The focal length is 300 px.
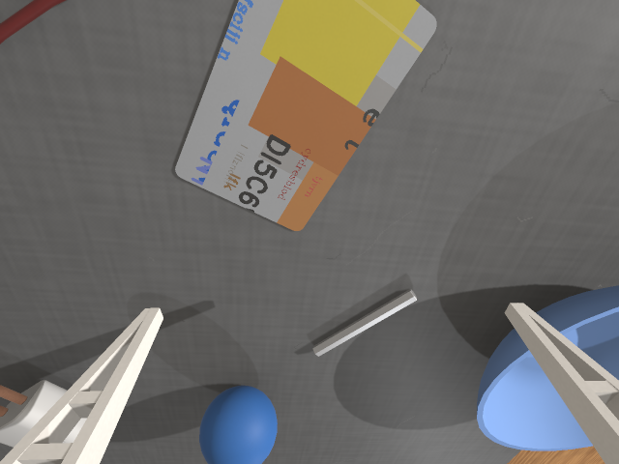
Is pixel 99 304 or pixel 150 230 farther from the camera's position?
pixel 99 304

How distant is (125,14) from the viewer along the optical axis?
0.087 metres

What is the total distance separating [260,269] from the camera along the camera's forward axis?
0.139 m

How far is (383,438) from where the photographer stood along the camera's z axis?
0.233 meters

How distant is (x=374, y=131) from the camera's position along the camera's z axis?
108 mm

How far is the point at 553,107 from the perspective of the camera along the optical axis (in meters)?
0.107

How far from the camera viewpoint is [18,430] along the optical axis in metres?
0.159

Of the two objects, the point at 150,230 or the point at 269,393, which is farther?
the point at 269,393

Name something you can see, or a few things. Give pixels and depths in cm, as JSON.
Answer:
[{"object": "ball", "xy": [238, 427], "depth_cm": 15.4}, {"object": "card", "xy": [297, 99], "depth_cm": 10.0}, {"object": "bowl", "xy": [526, 388], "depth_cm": 19.0}]

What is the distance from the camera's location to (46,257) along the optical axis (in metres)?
0.130

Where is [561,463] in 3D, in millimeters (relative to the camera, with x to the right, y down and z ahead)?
(231, 212, 277)

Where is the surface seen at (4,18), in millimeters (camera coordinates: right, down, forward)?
(-87, -61, 86)

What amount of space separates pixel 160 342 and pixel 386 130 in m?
0.154

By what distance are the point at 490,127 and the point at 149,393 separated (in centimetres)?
22.8

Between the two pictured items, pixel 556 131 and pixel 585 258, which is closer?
pixel 556 131

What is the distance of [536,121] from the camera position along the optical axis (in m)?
0.109

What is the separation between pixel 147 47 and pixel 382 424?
257mm

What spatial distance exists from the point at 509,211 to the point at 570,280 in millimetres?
62
